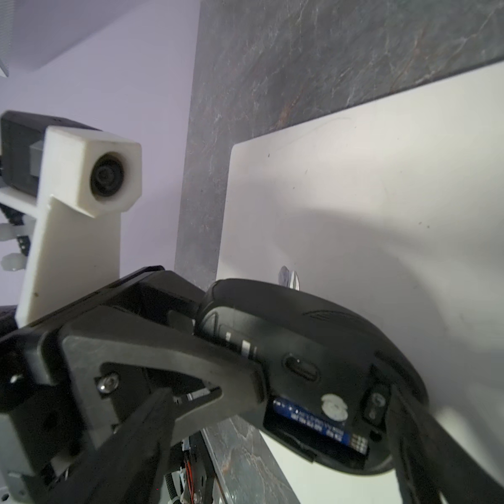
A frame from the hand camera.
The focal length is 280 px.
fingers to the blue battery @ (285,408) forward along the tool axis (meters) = 0.008
